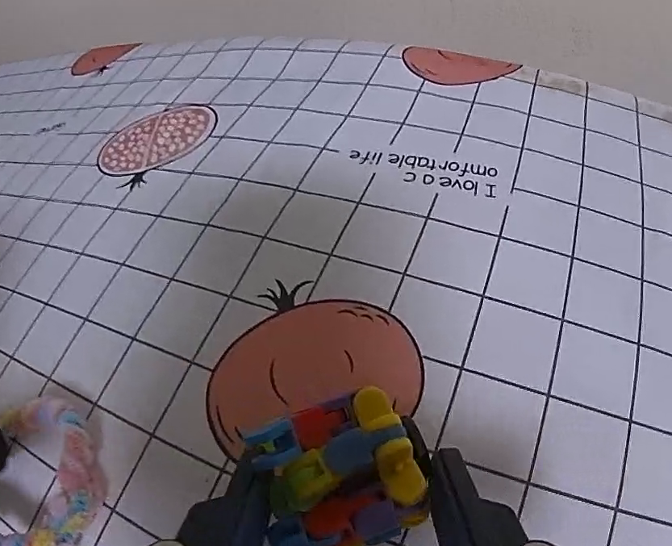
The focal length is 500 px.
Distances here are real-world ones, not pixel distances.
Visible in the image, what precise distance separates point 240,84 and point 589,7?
22.3cm

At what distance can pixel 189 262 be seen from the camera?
0.198 metres

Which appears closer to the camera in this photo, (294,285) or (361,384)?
(361,384)

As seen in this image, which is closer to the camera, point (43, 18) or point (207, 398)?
point (207, 398)

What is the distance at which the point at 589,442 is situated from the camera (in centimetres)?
13.0

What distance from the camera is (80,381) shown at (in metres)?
0.170

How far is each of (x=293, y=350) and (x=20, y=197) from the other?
21.5 cm

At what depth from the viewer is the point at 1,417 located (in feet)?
0.522

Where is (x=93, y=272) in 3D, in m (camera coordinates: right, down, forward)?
(-0.109, -0.003, 0.205)

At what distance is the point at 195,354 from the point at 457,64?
0.213 meters

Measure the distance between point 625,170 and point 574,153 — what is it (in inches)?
1.01

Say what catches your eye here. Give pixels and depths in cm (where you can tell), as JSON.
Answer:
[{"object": "colourful block toy", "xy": [336, 488], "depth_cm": 10.5}, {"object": "ring", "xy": [72, 473]}]

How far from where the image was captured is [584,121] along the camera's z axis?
0.223 m

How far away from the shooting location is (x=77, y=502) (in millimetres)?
135

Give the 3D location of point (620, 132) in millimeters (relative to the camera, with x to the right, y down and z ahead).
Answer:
(143, -75, 216)

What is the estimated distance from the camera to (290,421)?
11.1 cm

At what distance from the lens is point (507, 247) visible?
0.180 metres

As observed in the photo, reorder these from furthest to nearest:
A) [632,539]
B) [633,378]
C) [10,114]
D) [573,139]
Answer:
[10,114]
[573,139]
[633,378]
[632,539]
